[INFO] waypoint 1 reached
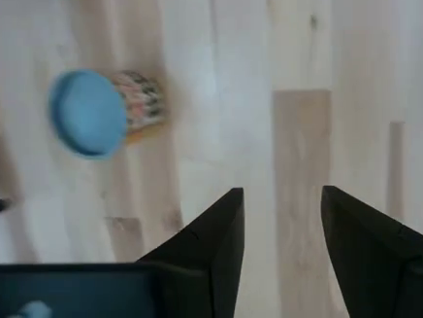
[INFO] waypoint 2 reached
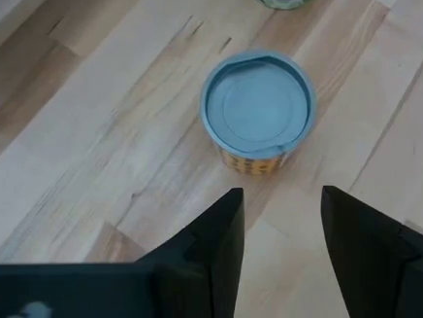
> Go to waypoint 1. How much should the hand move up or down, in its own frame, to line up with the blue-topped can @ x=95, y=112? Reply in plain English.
Go 0.1 cm up.
